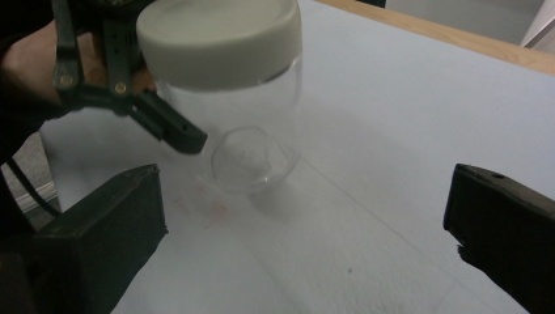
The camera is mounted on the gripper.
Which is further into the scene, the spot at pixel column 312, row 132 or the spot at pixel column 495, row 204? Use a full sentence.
Of the spot at pixel column 312, row 132 and the spot at pixel column 495, row 204, the more remote from the camera is the spot at pixel column 312, row 132.

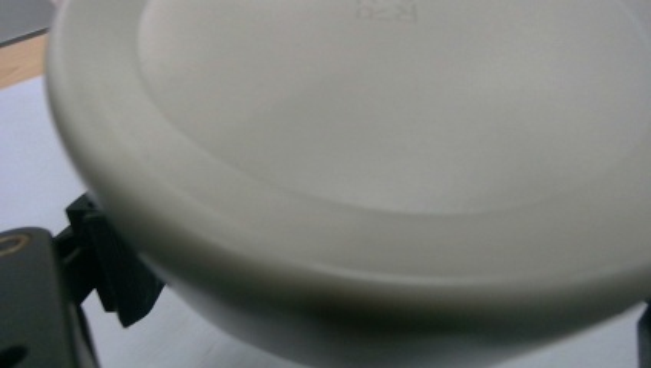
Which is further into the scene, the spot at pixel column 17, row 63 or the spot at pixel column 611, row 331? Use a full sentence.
Of the spot at pixel column 17, row 63 and the spot at pixel column 611, row 331, the more remote from the camera is the spot at pixel column 17, row 63.

